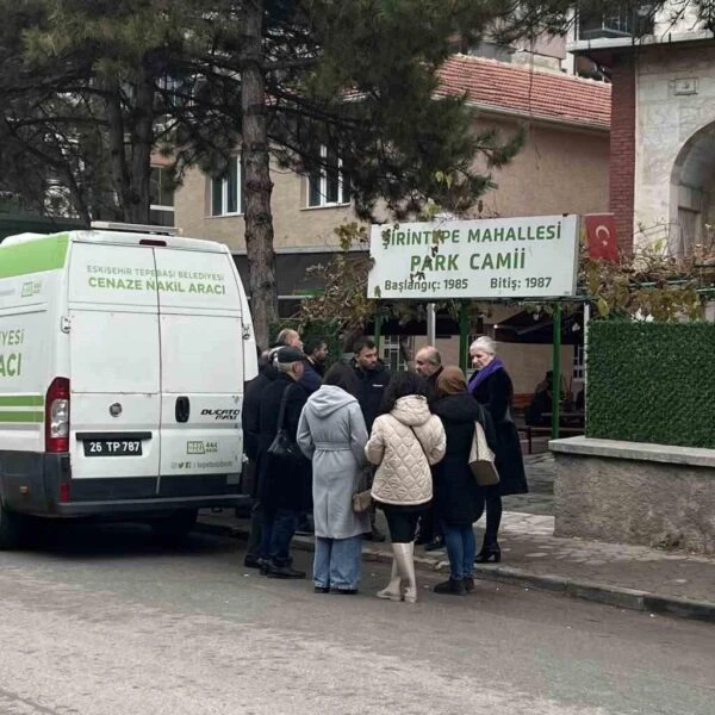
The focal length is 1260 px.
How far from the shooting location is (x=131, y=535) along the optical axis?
1216 cm

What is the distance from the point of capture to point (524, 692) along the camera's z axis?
6211 mm

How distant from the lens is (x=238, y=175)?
2962cm

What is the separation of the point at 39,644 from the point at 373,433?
2.72 m

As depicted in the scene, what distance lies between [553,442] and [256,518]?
2.83 meters

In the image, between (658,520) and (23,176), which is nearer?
(658,520)

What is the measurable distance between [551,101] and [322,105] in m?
12.2

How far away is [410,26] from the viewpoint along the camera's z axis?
1296 cm

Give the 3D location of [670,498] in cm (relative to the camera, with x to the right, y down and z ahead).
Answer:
(259, 117, 1048)

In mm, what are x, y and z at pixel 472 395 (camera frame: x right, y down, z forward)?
(893, 291, 9805)

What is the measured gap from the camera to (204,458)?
34.6ft

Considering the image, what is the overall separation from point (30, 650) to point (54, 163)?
46.3 ft

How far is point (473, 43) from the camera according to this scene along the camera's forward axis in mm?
13297

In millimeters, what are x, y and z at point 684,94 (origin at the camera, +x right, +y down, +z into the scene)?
(4423, -3553, 17078)

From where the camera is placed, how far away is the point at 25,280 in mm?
10406

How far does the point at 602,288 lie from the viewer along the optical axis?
11617 mm

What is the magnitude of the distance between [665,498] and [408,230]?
3.90 m

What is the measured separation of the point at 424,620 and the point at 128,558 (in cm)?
340

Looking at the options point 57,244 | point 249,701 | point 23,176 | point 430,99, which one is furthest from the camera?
point 23,176

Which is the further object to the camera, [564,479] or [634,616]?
[564,479]

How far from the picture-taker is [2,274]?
35.3ft

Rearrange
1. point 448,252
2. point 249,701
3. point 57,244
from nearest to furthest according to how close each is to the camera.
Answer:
point 249,701
point 57,244
point 448,252

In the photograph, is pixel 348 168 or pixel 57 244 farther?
pixel 348 168
